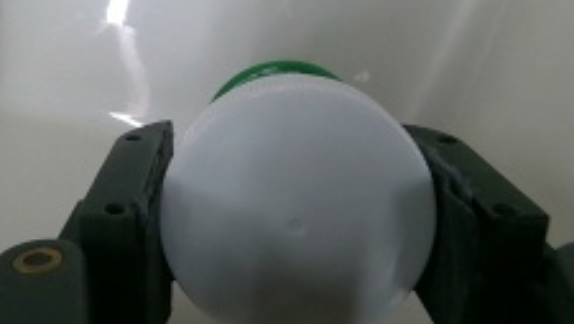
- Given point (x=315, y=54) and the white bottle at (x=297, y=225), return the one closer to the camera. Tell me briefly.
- Closer: the white bottle at (x=297, y=225)
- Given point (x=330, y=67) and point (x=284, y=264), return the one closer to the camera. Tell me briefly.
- Closer: point (x=284, y=264)
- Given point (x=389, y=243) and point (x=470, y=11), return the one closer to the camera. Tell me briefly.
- Closer: point (x=389, y=243)
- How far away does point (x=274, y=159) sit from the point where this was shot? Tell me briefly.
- 0.08 m from the camera.
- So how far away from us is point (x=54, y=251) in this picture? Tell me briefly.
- Close to 0.07 m.
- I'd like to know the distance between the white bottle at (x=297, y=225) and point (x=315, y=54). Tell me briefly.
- Close to 0.08 m.
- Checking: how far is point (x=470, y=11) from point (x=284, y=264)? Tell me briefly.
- It comes to 0.10 m.
